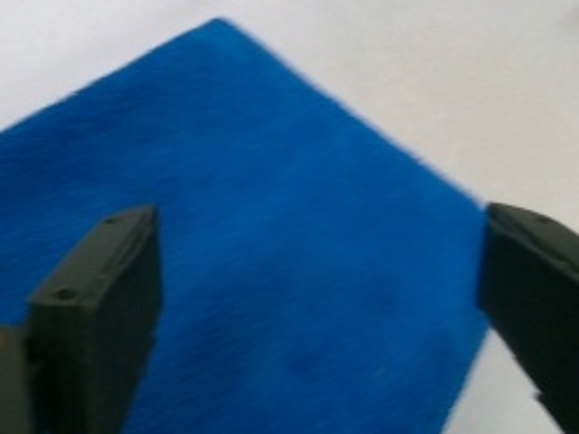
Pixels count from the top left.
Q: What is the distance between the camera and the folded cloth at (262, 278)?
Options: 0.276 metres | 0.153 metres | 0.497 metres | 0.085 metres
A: 0.153 metres
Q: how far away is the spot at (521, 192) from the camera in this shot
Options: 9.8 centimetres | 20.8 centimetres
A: 20.8 centimetres
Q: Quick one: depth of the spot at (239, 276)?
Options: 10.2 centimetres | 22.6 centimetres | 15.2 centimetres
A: 15.2 centimetres
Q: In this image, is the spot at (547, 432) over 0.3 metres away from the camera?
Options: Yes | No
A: No
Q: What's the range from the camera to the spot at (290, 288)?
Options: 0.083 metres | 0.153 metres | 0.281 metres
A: 0.153 metres
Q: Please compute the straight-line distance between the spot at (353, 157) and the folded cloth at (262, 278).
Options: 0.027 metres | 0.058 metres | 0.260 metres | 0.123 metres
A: 0.058 metres
